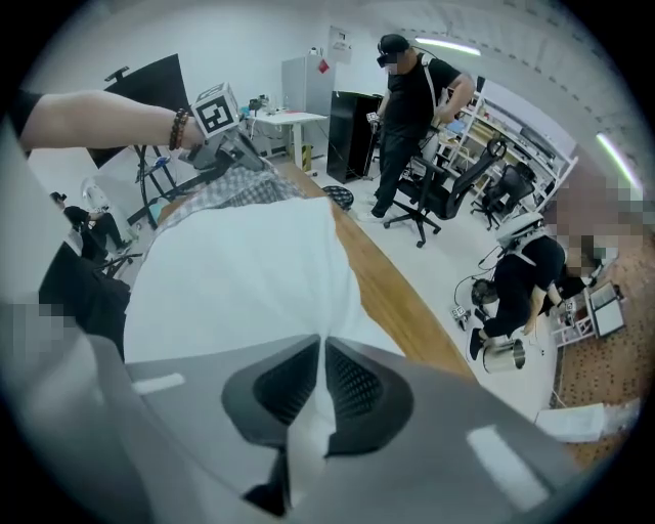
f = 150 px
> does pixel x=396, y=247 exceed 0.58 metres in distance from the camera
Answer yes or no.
Yes
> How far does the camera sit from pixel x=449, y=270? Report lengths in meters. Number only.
1.22
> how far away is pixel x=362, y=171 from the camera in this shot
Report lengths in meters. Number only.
1.80
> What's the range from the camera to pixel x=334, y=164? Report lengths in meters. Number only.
1.71
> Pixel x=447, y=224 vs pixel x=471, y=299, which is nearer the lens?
pixel x=471, y=299
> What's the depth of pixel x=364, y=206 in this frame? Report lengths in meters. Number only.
1.58
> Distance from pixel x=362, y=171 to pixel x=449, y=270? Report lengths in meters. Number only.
1.49
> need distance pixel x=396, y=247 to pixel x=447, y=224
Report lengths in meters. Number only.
0.90
